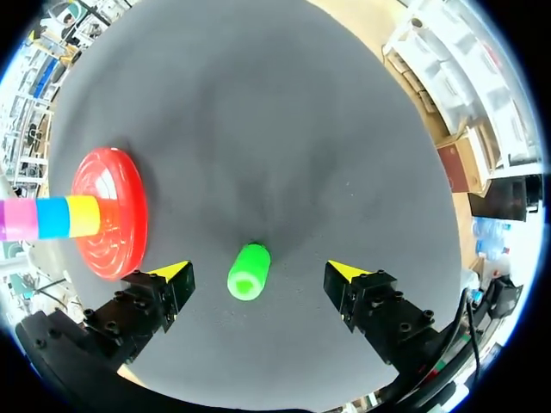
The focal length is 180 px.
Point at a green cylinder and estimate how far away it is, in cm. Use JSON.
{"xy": [247, 272], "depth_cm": 10.8}
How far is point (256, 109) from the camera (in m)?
0.157
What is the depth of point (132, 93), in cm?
17.1
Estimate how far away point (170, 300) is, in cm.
8.1
